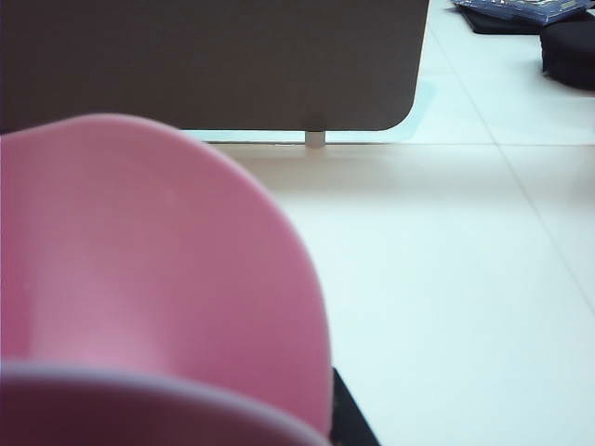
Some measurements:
### From the point at (515, 343), how far is the point at (420, 269) (centimetres)?
8.1 centimeters

### How far is the point at (519, 191) away from the point at (265, 71) (centimetres)?
27.2 centimeters

### What's the depth to the point at (52, 120) (centimetres)?
47.7 centimeters

### Does the gap between the lens and the point at (354, 159) exceed 79 centimeters?
Nope

### Hey, which is nearer the camera, the point at (515, 343) or the point at (130, 45)?
The point at (515, 343)

### From the camera's point of view, which is nearer: the point at (420, 269) or the point at (519, 191)?
The point at (420, 269)

### Say whether the point at (265, 71) is located less than 30 centimeters from the camera that shot this.
Nope

